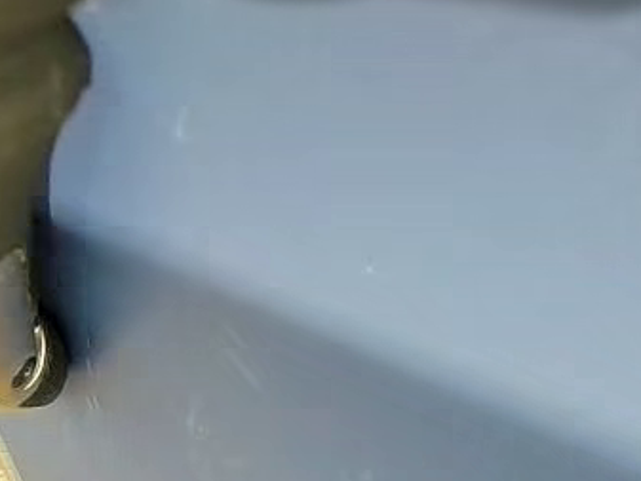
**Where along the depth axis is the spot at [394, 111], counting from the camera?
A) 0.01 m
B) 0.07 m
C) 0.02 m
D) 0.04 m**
B)

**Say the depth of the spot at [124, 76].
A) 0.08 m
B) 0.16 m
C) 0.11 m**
A)

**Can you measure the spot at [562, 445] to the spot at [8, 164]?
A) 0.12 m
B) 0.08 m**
B)

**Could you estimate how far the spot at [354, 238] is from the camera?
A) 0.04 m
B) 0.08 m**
B)

